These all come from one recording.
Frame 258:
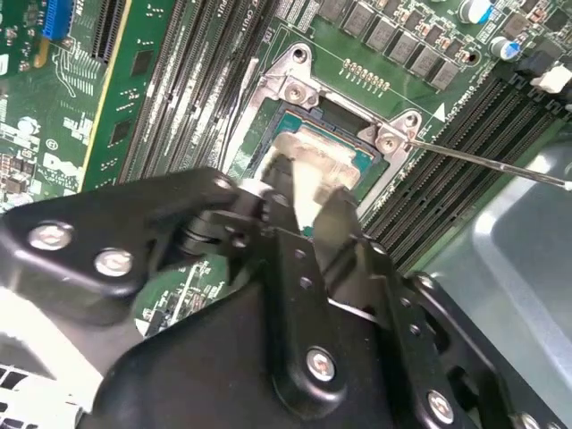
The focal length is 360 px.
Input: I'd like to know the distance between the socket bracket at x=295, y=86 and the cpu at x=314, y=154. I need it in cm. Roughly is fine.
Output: 3cm.
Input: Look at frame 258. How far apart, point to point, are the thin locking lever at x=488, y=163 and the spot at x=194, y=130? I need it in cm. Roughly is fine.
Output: 12cm.
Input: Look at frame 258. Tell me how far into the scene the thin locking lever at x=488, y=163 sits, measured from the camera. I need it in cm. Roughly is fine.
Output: 11cm.
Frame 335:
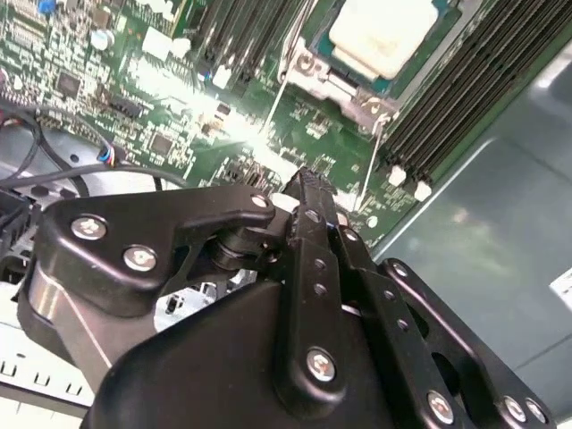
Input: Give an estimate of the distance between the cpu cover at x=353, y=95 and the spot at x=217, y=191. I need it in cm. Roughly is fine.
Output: 12cm.
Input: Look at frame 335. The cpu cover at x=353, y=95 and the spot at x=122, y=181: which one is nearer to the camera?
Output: The cpu cover at x=353, y=95.
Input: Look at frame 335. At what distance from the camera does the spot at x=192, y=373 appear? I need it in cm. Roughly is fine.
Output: 6cm.
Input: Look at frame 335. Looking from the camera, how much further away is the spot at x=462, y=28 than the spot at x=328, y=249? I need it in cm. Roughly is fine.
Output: 7cm.
